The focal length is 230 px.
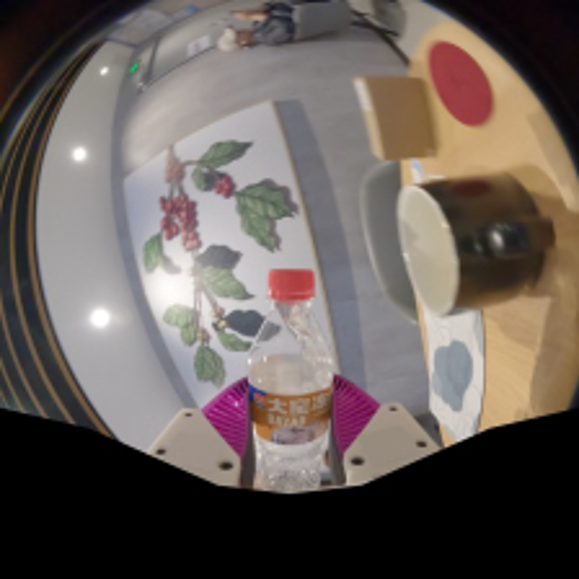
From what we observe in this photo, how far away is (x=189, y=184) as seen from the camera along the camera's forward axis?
44.81 inches

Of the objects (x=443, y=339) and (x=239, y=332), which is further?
(x=239, y=332)

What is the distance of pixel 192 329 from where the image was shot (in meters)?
1.400

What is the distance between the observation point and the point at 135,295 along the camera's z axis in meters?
1.486

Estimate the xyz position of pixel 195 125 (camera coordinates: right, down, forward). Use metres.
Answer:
(-0.607, -1.048, 1.067)

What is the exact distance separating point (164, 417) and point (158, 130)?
2.375 meters

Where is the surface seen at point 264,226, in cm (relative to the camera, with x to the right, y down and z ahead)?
(-12.7, -32.2, 113.8)

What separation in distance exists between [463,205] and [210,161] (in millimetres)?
1319

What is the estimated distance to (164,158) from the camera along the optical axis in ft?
3.664

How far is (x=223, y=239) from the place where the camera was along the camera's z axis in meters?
1.193

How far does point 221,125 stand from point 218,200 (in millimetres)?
479

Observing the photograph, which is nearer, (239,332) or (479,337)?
(479,337)

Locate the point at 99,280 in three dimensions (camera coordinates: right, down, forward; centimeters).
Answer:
(-146.7, -6.0, 126.9)

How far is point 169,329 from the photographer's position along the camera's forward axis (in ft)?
4.752

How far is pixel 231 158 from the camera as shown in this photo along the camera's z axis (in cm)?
106.3

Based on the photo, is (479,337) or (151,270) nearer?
(479,337)

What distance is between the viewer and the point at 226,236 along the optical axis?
1.186 meters

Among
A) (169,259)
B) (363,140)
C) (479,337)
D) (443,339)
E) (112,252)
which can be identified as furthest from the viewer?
(112,252)

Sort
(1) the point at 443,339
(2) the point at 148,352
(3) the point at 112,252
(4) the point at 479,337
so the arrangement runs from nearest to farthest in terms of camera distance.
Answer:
(4) the point at 479,337, (1) the point at 443,339, (3) the point at 112,252, (2) the point at 148,352

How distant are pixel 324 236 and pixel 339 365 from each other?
78.1 centimetres

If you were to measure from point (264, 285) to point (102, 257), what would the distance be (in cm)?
136.1

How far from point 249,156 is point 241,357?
120.2 centimetres

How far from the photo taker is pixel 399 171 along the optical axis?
0.626 metres
